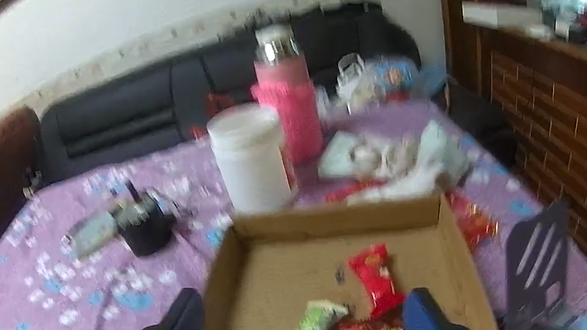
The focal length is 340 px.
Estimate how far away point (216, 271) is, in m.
0.280
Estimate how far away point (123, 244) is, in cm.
40.4
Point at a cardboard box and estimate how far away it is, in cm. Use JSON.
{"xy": [275, 263], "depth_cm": 31.3}
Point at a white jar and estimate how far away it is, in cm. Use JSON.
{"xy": [248, 144], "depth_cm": 34.7}
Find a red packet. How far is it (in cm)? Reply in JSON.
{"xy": [369, 265], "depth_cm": 27.0}
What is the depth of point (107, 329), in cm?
28.0
